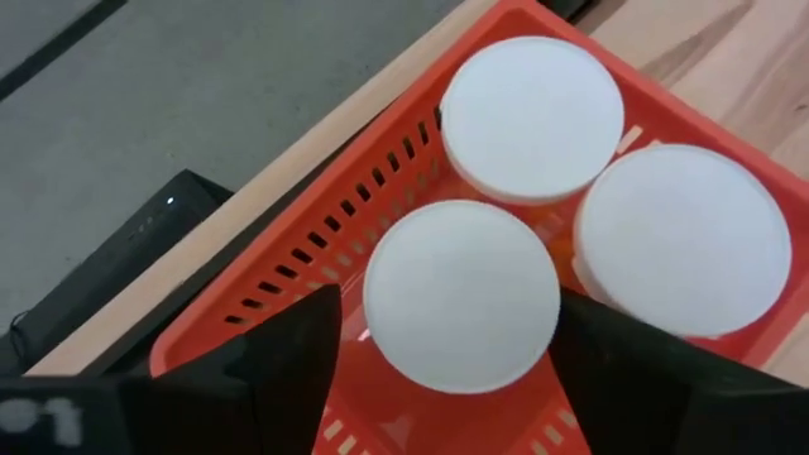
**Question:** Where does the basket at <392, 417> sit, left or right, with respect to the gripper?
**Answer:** Left

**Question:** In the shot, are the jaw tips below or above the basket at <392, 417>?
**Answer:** Above

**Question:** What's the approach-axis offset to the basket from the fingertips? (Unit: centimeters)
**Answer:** 1.7 centimeters

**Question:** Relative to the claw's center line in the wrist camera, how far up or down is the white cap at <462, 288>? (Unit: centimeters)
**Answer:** Up: 1.2 centimeters

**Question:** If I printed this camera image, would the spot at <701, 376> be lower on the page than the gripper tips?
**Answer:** Yes

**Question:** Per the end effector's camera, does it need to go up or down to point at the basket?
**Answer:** Down

